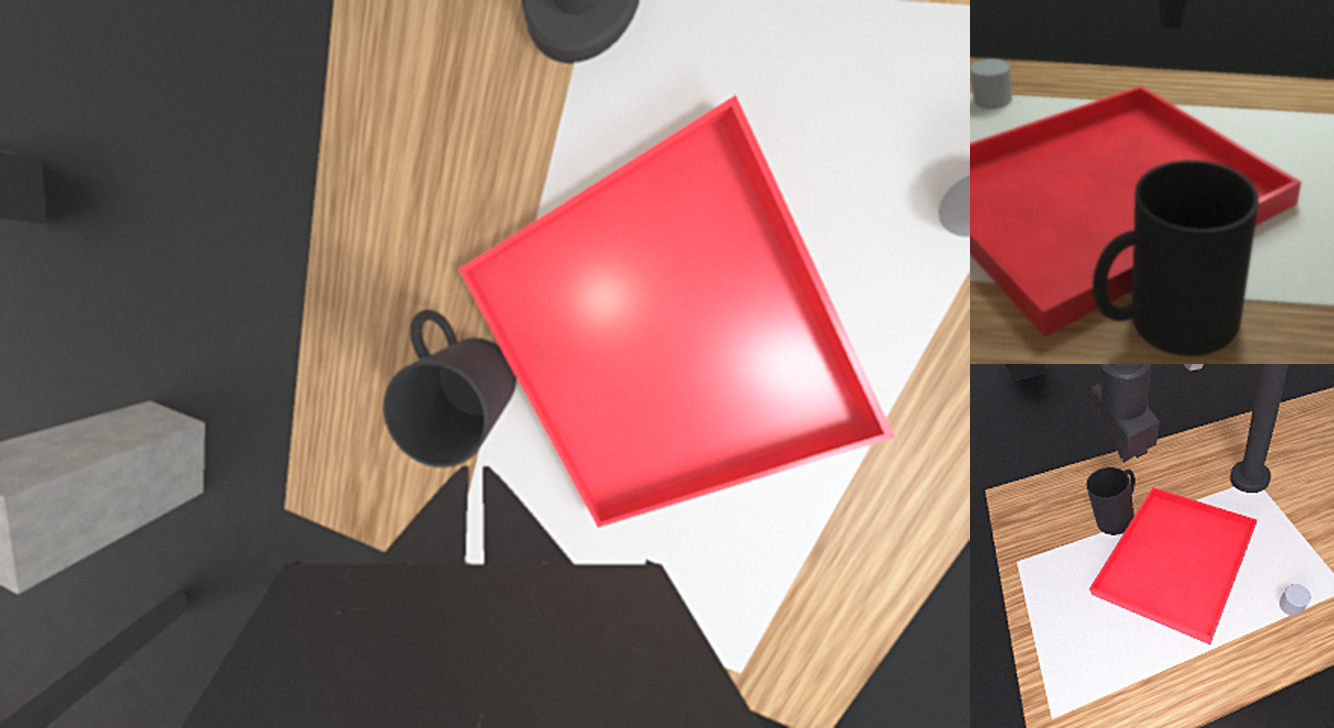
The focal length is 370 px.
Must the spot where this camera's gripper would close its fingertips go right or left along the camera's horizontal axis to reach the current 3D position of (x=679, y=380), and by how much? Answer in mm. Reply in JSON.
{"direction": "right", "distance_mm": 177}

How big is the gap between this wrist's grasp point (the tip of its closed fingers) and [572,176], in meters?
0.271

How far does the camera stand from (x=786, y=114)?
27.1cm

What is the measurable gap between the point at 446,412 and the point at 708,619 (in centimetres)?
33.5

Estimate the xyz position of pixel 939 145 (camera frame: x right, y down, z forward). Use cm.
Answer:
(31.3, -15.0, 25.4)

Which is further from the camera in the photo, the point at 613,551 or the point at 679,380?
the point at 613,551

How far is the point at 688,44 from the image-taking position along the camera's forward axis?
0.910ft

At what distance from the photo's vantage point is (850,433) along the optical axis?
11.60 inches

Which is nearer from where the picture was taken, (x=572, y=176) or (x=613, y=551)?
(x=572, y=176)

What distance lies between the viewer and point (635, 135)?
29.8 cm

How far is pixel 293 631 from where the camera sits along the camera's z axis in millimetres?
71

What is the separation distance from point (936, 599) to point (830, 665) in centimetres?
112.1

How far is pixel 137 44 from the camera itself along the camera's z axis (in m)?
1.240

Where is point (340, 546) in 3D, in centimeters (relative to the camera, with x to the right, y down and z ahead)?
(-58.3, 73.6, 148.5)

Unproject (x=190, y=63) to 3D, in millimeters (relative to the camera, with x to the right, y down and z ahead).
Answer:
(-964, -979, 1205)

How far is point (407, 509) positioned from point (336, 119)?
0.424 metres

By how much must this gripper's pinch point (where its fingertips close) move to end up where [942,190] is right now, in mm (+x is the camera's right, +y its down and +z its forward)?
(325, -172, 92)

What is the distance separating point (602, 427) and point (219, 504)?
1.882 metres

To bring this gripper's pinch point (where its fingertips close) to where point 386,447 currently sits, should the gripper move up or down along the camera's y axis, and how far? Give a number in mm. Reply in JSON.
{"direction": "down", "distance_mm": 47}

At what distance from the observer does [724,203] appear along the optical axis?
0.290 metres

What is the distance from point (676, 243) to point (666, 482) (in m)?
0.215

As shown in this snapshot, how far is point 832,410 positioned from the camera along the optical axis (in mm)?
301

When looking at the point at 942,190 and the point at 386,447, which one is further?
the point at 386,447

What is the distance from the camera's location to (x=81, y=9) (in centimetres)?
126.8

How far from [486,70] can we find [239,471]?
174.8 centimetres
